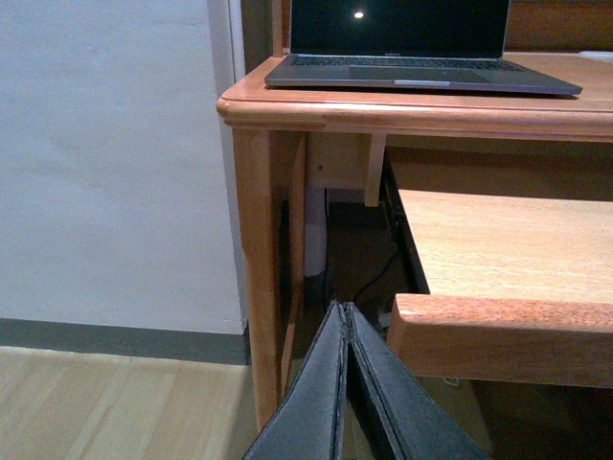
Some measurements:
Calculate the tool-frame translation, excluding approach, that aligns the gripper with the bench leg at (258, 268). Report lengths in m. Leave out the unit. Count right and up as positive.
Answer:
[-0.064, -0.185]
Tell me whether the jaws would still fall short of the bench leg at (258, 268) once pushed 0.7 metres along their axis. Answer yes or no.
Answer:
No
